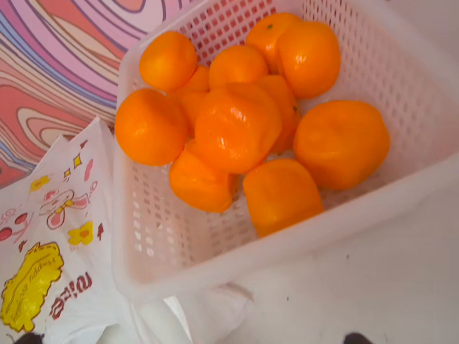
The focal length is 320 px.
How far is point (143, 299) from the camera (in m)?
0.229
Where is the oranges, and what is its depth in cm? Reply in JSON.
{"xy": [240, 123], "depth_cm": 27.0}
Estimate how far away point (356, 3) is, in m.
0.274
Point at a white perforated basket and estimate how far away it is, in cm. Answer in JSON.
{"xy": [170, 241], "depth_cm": 30.3}
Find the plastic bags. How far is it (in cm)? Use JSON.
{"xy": [28, 259], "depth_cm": 40.6}
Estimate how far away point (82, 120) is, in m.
0.606
